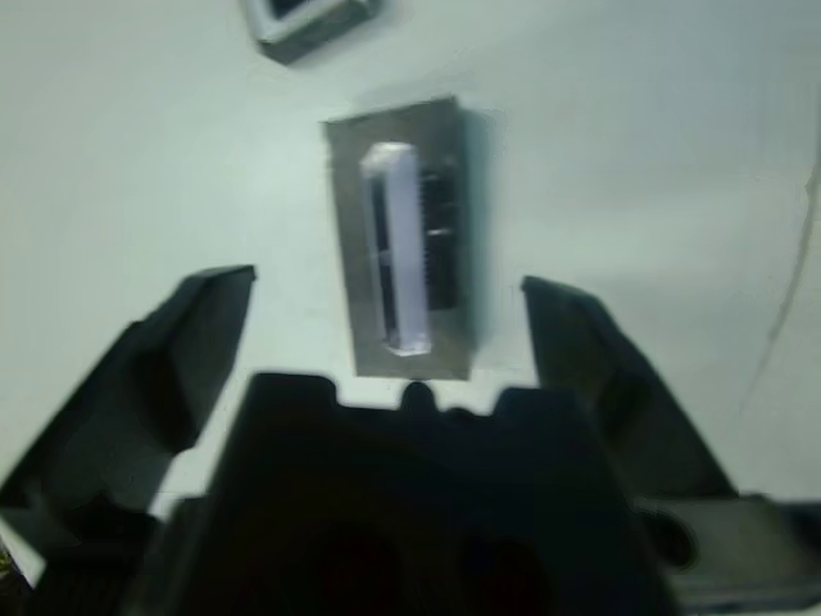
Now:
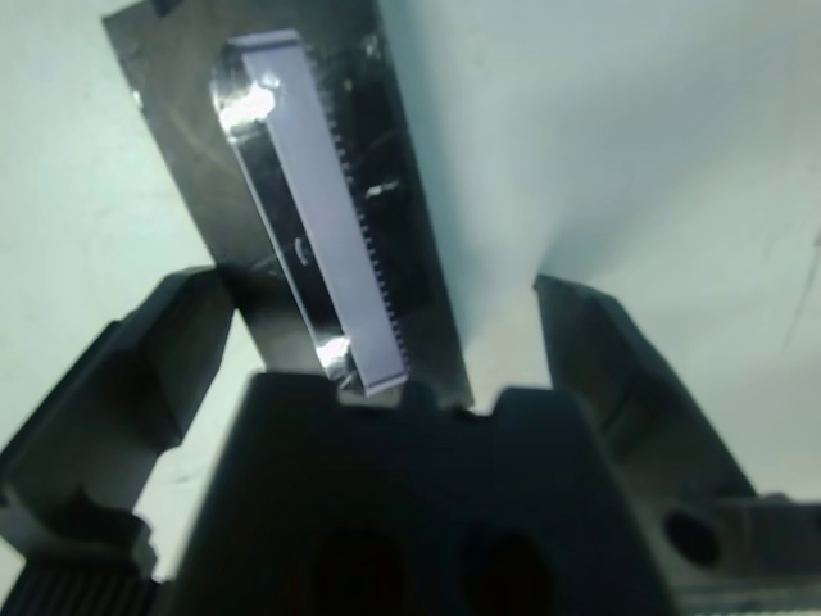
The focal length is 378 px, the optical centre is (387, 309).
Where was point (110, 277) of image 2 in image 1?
[269, 256]
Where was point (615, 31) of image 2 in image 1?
[608, 165]
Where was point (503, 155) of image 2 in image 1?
[523, 230]
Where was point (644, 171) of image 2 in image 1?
[621, 257]
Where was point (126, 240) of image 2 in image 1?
[285, 237]
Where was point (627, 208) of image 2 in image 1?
[607, 280]
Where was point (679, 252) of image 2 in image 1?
[645, 320]
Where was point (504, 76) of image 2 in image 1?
[530, 182]
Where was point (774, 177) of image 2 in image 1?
[727, 280]
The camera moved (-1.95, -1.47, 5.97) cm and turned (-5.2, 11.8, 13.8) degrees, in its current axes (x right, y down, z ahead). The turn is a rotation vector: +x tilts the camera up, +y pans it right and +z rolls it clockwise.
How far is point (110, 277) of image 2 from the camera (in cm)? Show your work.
Same point in image 1: (269, 256)
Lens distortion: small
Without the rotation = (269, 256) rotated by (5.2, -11.8, -13.8) degrees = (159, 257)
Shift in x = 159 - 110 = 49 px
Pixels from centre = 159 - 387 = -228 px
Depth = (focal length × move right - pixels from centre × move ahead) / shift = (378 × (-1.95) - (-228) × 5.97) / 49 = (-737.1 - (-1361.16)) / 49 = 624.06 / 49 = 12.7 cm
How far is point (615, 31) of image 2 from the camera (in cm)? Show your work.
Same point in image 1: (608, 165)
Lens distortion: small
Without the rotation = (608, 165) rotated by (5.2, -11.8, -13.8) degrees = (480, 100)
Shift in x = 480 - 615 = -135 px
Pixels from centre = 480 - 387 = 93 px
Depth = (focal length × move right - pixels from centre × move ahead) / shift = (378 × (-1.95) - 93 × 5.97) / (-135) = (-737.1 - 555.21) / (-135) = -1292.31 / (-135) = 9.6 cm
